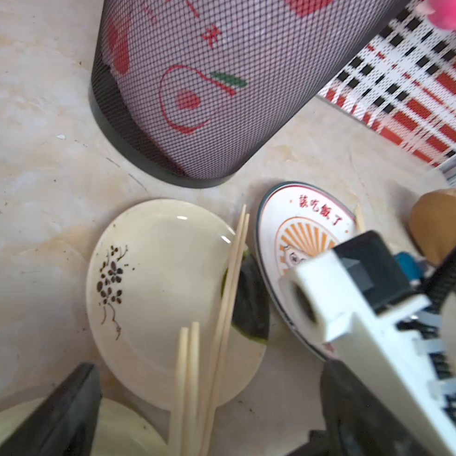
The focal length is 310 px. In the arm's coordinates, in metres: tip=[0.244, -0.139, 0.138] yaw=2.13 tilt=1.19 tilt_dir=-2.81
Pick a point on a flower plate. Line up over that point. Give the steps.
Flower plate: pixel (144, 292)
Spot straight below the gripper: (107, 416)
Offset right in the picture ≈ 0.015 m
Offset up in the picture ≈ 0.075 m
Picture right, in the arm's axes = (cos(yaw), sin(yaw)) = (cos(2.13), sin(2.13)) = (-0.531, 0.848)
Picture up, in the arm's axes = (-sin(yaw), cos(yaw)) = (-0.848, -0.531)
Move = offset right × picture right + offset up × picture up = 0.015 × (-0.531, 0.848) + 0.075 × (-0.848, -0.531) = (-0.072, -0.027) m
Target = tip + move = (0.244, -0.139) + (-0.072, -0.027) = (0.172, -0.166) m
Distance to move = √((-0.072)² + (-0.027)²) = 0.077 m
Already lined up (within 0.02 m)? 0.077 ≥ 0.02, so no
